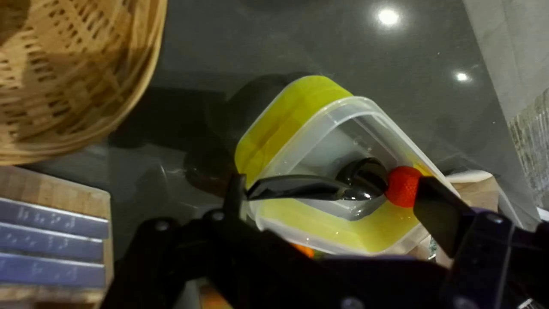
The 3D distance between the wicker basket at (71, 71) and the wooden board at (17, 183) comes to 9.1 cm.
